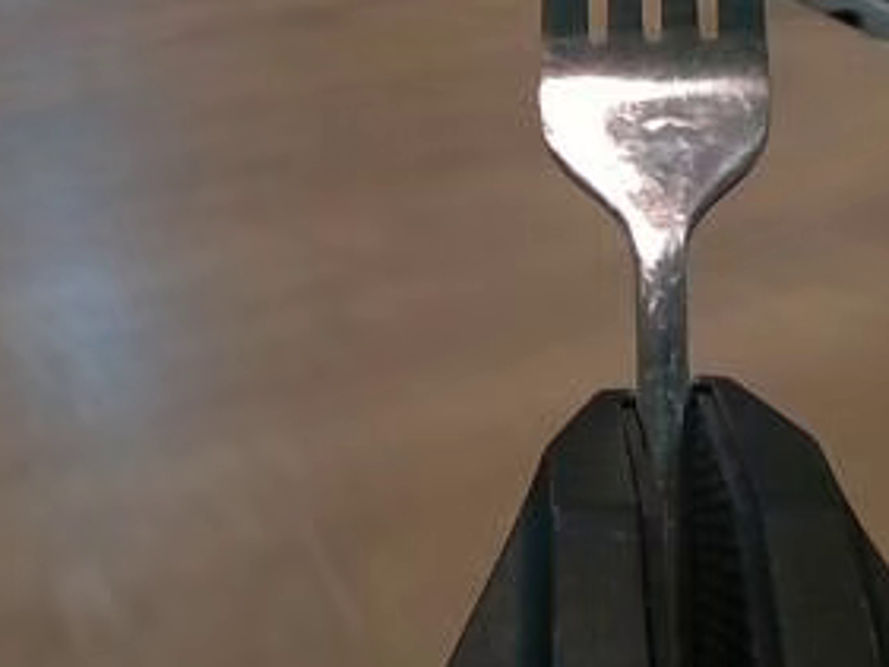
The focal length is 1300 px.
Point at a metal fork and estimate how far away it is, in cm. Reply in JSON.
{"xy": [653, 112], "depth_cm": 12.7}
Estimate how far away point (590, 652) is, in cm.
7.3
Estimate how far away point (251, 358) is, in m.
0.356
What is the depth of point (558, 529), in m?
0.083
